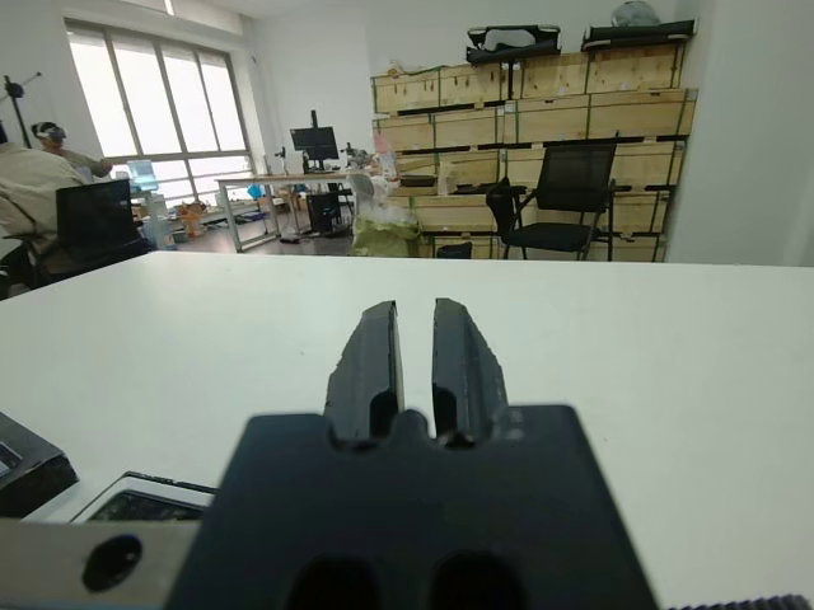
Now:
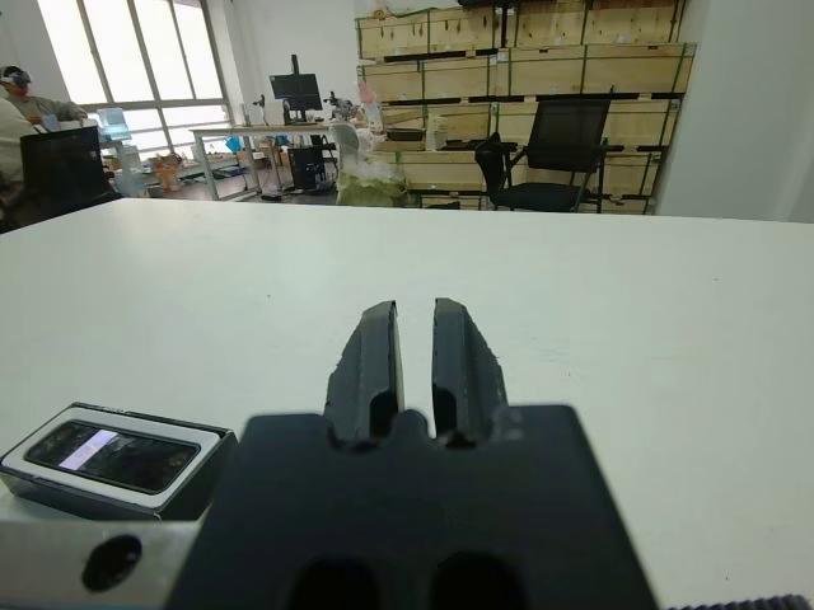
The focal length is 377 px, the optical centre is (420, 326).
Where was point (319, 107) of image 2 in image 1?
[336, 156]
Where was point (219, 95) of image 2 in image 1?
[242, 147]
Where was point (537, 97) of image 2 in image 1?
[544, 143]
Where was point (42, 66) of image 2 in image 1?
[77, 122]
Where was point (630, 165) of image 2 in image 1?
[638, 204]
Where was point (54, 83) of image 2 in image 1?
[87, 137]
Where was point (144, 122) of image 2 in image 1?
[171, 172]
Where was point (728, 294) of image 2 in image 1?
[754, 347]
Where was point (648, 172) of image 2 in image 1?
[657, 210]
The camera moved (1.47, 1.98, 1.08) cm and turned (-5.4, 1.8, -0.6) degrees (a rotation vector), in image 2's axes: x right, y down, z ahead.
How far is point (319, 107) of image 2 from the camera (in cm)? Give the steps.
Match in image 1: (336, 156)
Lens distortion: small
With the camera's turn undone = (336, 156) rotated by (5.4, -1.8, 0.6) degrees = (321, 109)
Shift in x = 321 - 319 = 2 px, too small to triangulate
Estimated depth ≈ 358.5 cm
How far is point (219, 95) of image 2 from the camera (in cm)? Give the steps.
Match in image 1: (242, 147)
Lens distortion: small
With the camera's turn undone = (242, 147) rotated by (5.4, -1.8, 0.6) degrees = (220, 96)
Shift in x = 220 - 219 = 1 px, too small to triangulate
Estimated depth ≈ 468.8 cm
